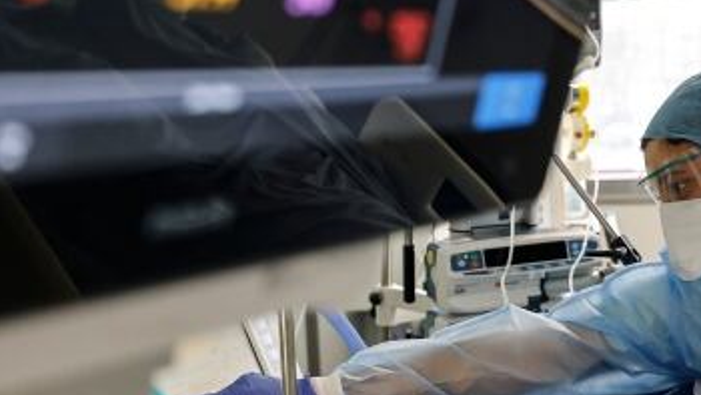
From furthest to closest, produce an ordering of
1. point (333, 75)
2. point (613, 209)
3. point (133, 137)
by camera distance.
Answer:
1. point (613, 209)
2. point (333, 75)
3. point (133, 137)

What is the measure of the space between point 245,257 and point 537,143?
0.29m

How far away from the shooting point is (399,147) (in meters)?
0.59

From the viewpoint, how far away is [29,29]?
399 mm

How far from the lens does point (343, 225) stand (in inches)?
21.0

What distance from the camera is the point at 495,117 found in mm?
661

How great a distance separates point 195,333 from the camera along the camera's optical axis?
449 mm

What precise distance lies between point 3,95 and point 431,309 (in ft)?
8.03

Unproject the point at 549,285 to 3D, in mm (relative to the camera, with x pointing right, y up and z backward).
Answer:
(451, -201, -2705)

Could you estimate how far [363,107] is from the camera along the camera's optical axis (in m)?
0.56

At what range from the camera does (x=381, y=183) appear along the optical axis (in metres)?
0.58

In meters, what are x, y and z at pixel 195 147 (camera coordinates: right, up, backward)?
(-0.06, 0.02, -0.46)

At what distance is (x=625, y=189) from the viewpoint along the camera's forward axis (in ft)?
12.6

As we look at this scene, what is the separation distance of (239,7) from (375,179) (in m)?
0.13

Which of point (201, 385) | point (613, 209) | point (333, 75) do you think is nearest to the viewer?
point (333, 75)

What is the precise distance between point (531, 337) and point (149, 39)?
1.68m

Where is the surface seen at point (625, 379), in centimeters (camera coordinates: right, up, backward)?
(49, -33, -215)

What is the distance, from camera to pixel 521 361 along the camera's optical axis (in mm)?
2048

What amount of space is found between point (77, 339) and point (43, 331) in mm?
16

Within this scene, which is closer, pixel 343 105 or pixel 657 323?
pixel 343 105

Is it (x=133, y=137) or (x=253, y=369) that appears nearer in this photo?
(x=133, y=137)

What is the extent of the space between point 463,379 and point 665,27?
2244mm

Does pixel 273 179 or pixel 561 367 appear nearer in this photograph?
pixel 273 179
